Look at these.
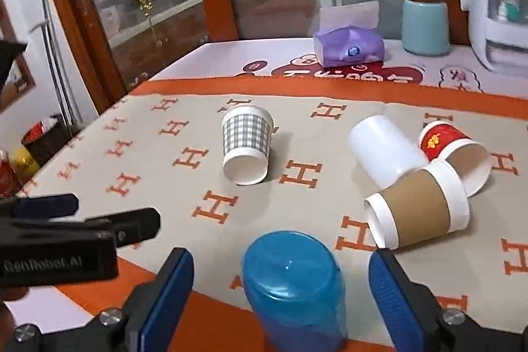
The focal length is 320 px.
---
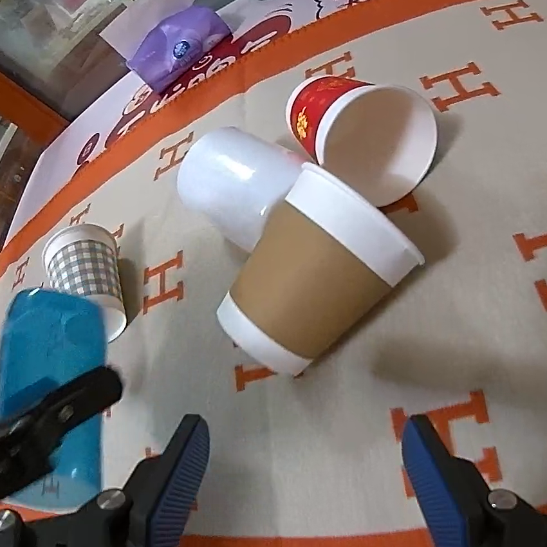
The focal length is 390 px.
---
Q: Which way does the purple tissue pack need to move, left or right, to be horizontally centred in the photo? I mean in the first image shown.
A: left
